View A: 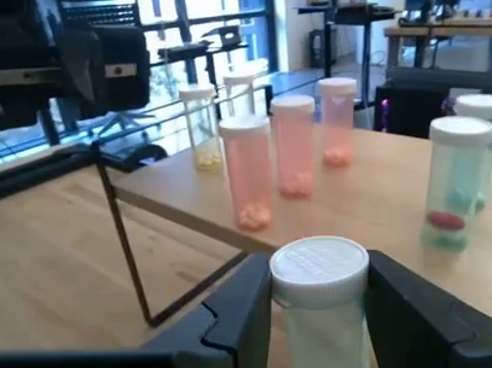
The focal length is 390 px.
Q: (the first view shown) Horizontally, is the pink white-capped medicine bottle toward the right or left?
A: right
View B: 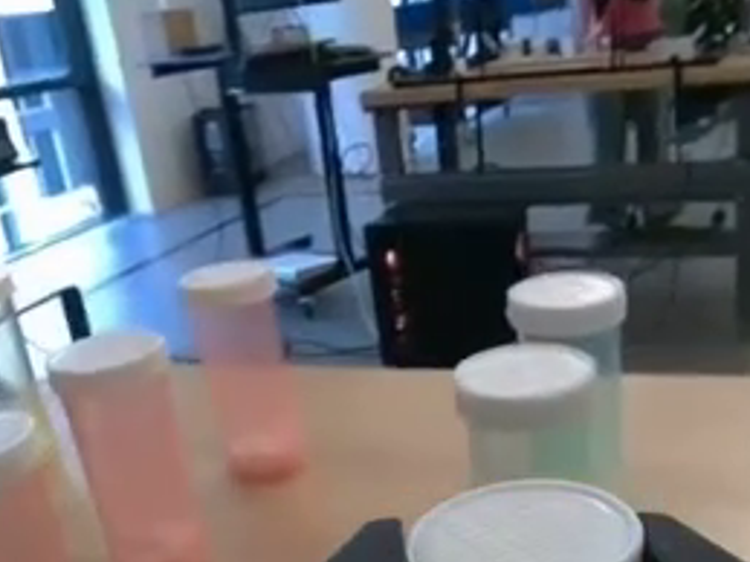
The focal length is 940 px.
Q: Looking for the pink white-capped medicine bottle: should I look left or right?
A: left
